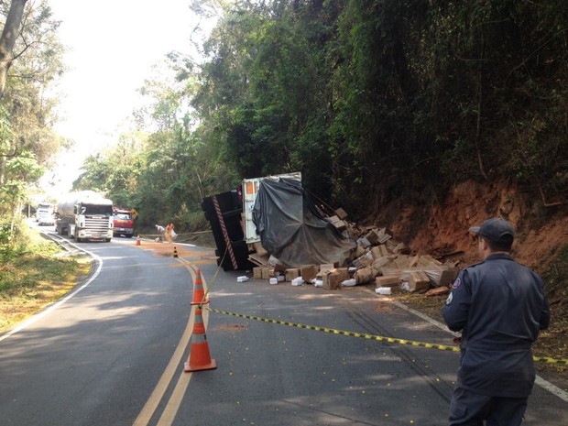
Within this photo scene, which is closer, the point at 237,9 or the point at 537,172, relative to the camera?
the point at 537,172

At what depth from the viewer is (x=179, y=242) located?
34219 millimetres

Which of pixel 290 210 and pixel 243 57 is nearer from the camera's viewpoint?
pixel 290 210

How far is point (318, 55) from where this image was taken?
63.0ft

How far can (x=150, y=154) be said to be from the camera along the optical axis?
49.2 meters

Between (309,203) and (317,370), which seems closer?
(317,370)

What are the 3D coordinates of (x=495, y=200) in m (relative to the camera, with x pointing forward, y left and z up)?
(11.17, -4.93, 0.30)

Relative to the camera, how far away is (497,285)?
255 cm

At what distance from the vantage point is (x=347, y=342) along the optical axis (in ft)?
21.6

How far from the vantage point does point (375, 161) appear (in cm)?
1594

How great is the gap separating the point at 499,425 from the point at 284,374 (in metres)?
3.13

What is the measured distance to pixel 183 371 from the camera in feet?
18.4

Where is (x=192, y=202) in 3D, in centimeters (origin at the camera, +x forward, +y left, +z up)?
(4200, 800, 96)

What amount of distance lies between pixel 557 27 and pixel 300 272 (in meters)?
7.87

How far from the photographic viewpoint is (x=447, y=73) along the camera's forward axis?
11.3 metres

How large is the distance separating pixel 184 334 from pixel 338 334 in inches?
93.8

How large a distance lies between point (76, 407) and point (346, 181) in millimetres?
14732

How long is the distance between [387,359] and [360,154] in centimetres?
1102

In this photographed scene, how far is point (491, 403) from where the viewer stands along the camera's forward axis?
101 inches

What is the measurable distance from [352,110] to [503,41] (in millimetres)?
4479

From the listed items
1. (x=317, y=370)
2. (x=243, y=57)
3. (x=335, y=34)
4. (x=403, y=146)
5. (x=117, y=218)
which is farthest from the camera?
(x=117, y=218)

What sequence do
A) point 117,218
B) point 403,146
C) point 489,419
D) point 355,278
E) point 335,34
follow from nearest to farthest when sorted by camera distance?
point 489,419
point 355,278
point 403,146
point 335,34
point 117,218

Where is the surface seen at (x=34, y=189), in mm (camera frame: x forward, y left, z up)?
(29438, 15352, 1465)
